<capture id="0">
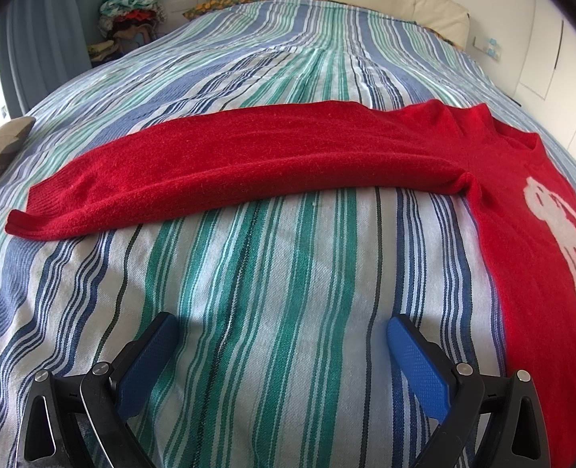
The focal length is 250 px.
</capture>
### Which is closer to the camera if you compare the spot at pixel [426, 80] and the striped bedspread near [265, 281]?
striped bedspread near [265, 281]

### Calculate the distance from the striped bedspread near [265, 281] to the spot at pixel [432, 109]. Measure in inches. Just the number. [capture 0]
10.0

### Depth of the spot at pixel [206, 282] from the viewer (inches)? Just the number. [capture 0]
3.8

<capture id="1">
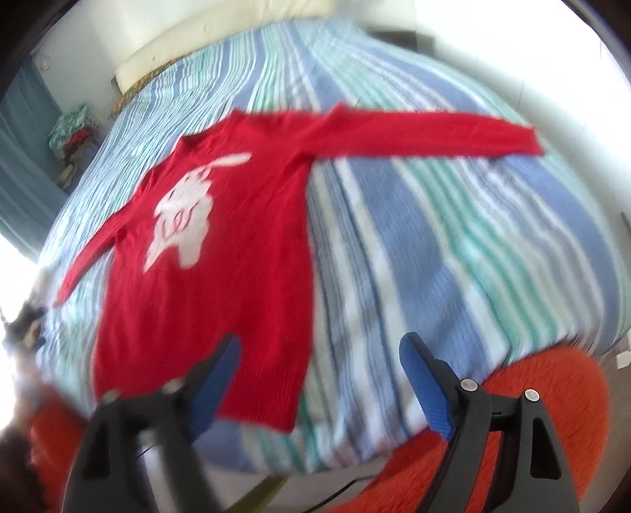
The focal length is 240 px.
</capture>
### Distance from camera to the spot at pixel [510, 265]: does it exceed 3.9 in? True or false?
True

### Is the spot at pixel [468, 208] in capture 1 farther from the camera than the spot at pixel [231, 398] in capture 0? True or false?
True

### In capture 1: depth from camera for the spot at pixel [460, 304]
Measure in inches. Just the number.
5.9

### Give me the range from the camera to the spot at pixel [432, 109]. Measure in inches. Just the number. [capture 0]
8.3

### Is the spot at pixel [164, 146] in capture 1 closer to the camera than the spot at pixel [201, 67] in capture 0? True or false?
False

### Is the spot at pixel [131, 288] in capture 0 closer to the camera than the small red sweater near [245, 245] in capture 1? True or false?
True

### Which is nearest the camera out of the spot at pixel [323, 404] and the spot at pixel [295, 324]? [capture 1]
spot at pixel [323, 404]

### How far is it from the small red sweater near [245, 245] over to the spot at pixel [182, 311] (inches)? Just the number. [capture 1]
3.5

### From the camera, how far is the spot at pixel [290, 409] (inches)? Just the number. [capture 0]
2.7

